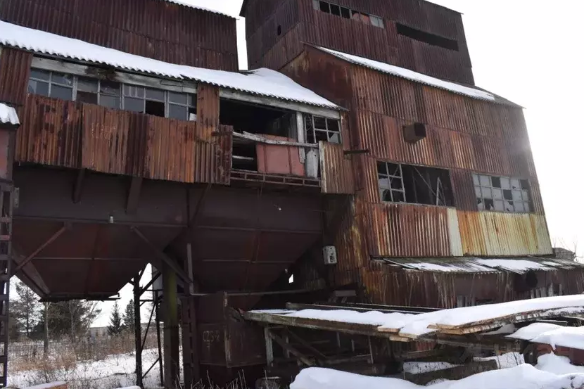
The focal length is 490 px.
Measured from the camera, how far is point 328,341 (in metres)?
13.7

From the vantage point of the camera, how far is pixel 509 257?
1936 centimetres

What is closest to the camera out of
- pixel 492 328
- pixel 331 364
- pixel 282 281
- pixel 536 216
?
pixel 492 328

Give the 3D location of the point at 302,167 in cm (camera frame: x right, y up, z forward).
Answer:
(32, 84, 1543)

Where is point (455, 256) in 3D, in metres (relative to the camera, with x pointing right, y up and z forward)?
(5.88, -2.22, 17.72)

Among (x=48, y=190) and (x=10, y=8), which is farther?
(x=10, y=8)

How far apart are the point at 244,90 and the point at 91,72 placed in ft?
14.1

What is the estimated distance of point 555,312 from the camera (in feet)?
26.2

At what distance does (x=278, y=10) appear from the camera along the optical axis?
21931 millimetres

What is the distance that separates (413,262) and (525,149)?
385 inches

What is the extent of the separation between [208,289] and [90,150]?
600 cm

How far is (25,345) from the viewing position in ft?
133

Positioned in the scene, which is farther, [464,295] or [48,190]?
[464,295]

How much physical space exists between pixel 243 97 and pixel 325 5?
8.91 m

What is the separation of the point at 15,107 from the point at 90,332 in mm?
48194

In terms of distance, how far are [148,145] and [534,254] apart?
16.0 m

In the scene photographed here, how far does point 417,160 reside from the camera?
18.3 m

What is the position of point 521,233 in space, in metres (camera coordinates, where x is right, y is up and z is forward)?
(9.40, -1.61, 20.11)

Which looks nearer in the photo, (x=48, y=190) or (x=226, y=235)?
(x=48, y=190)

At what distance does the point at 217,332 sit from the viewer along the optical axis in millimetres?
13924

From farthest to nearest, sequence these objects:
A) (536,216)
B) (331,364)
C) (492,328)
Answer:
(536,216)
(331,364)
(492,328)

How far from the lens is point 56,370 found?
79.8ft

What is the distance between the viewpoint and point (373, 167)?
16880 millimetres
